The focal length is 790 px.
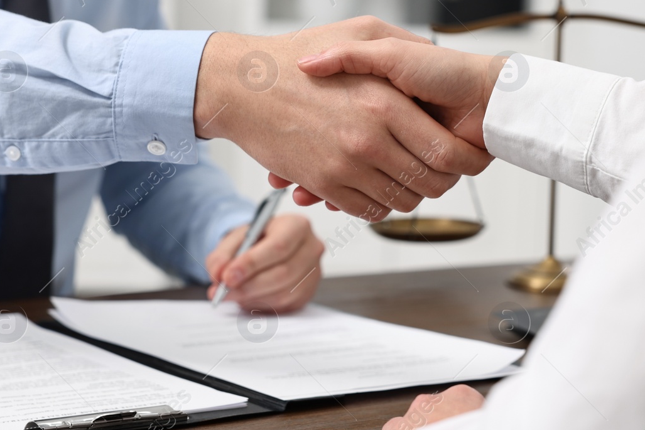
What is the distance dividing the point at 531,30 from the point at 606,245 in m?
3.30

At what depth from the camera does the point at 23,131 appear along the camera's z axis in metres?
0.85

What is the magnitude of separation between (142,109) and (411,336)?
1.25 ft

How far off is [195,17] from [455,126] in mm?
3076

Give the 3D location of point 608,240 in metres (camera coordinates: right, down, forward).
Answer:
(0.15, 0.01, 0.41)

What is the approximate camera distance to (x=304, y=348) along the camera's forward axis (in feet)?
2.77

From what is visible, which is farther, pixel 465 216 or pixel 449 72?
pixel 465 216

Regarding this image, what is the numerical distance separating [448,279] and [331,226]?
7.53ft

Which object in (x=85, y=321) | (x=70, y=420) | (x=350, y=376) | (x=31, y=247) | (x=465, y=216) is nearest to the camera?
(x=70, y=420)

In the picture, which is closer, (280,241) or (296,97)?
(296,97)

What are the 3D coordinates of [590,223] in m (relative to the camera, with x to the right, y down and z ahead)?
(0.94, 0.03, 2.71)

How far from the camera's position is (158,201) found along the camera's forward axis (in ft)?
4.42

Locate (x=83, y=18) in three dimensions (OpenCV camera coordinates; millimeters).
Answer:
(-408, -338, 1386)

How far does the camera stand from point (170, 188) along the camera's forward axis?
1341 millimetres

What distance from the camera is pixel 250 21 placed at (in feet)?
11.8

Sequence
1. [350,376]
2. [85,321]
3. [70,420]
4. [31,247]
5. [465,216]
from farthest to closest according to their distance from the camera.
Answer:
[465,216] → [31,247] → [85,321] → [350,376] → [70,420]

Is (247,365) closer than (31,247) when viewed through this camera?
Yes

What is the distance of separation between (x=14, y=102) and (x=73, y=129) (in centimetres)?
6

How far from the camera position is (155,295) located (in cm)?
112

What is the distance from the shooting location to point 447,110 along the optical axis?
861 millimetres

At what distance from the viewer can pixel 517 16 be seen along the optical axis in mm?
1171

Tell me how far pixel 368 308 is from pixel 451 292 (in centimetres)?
16

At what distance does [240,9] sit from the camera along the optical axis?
366 centimetres
